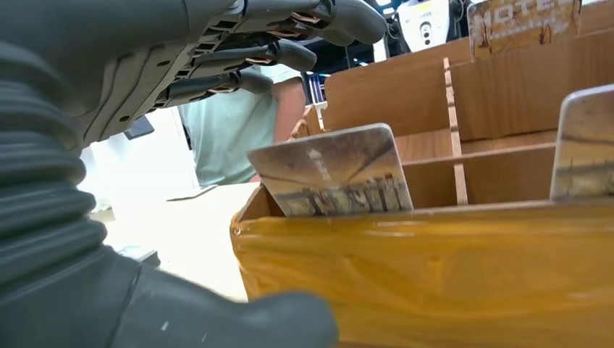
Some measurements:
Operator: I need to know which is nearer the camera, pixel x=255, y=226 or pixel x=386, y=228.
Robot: pixel x=386, y=228
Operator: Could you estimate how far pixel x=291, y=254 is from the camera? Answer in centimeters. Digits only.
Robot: 11.1
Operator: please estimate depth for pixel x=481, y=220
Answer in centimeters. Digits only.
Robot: 8.5
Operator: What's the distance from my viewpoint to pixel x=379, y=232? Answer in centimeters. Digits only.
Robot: 9.6
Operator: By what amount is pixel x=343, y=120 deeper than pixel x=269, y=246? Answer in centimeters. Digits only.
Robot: 13.7
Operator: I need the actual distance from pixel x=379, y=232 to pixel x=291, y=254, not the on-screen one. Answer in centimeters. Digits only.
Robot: 3.3
